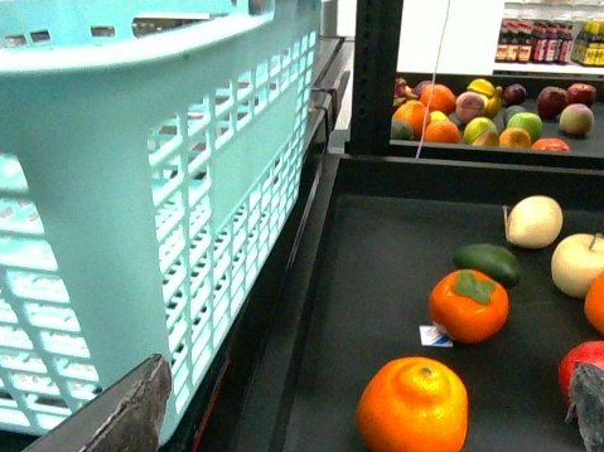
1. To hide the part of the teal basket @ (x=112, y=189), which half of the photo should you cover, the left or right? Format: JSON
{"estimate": "left"}
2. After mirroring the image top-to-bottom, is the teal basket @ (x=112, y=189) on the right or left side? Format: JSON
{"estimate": "left"}
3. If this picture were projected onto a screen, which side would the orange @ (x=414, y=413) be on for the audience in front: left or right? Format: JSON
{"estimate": "right"}
